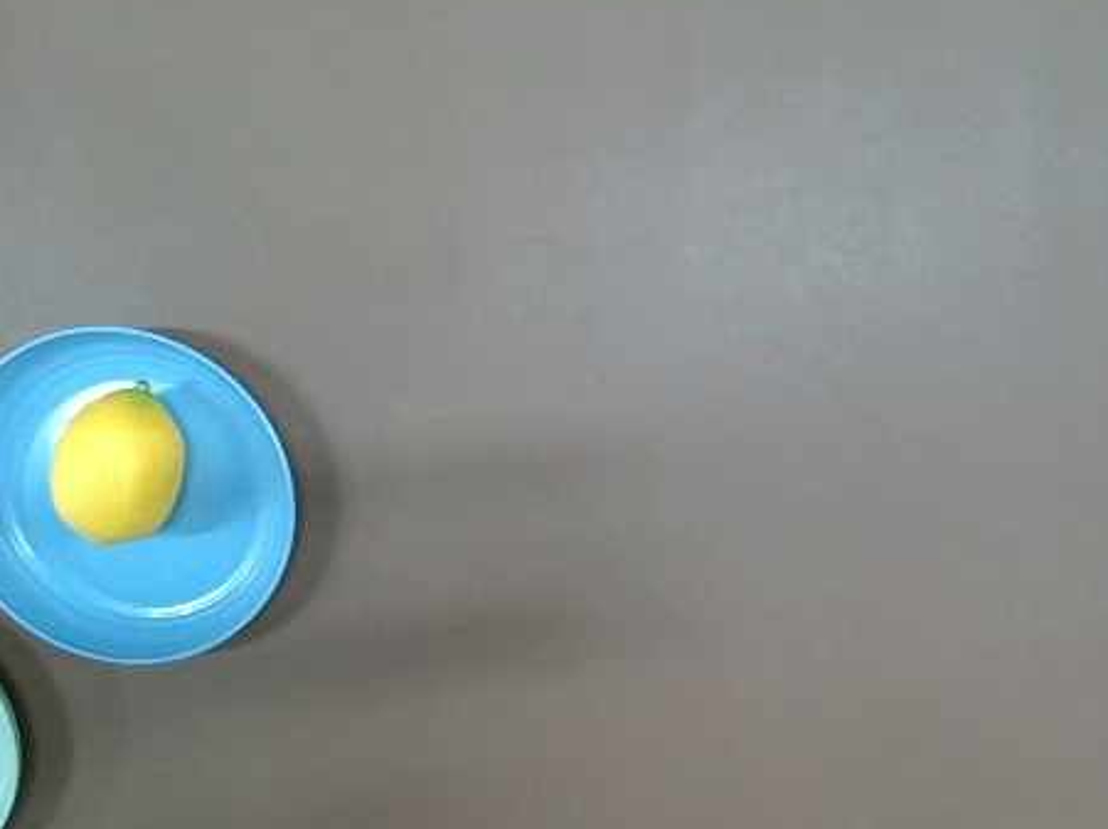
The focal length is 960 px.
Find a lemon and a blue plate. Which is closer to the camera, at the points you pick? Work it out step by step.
Lemon: pixel (119, 448), depth ≈ 51.5 cm
Blue plate: pixel (148, 601), depth ≈ 58.4 cm
Comparison: 51.5 < 58.4
Closer: lemon
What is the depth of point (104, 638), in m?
0.579
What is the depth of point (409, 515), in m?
0.593
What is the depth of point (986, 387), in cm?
58.7
